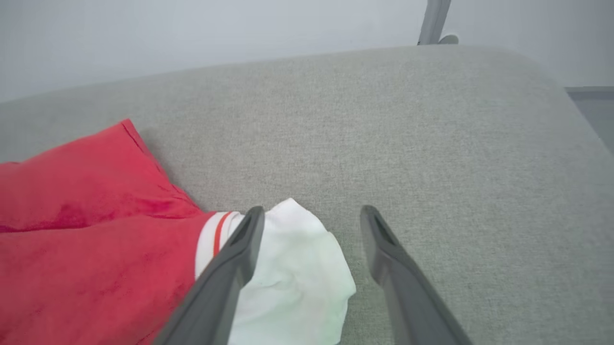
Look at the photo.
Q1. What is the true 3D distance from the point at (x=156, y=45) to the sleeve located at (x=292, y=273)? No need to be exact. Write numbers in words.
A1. Five hundred thirty-seven millimetres.

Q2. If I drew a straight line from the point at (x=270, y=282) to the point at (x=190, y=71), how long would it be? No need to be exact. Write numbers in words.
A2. Three hundred twenty-nine millimetres.

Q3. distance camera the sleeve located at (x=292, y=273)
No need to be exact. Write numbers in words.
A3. One hundred fifty-nine millimetres.

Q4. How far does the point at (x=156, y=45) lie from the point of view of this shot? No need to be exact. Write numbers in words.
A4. Four hundred seventy-two millimetres.

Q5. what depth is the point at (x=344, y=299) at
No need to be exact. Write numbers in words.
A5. One hundred fifty-six millimetres.

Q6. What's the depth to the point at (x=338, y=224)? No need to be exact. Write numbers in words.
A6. One hundred ninety-eight millimetres.

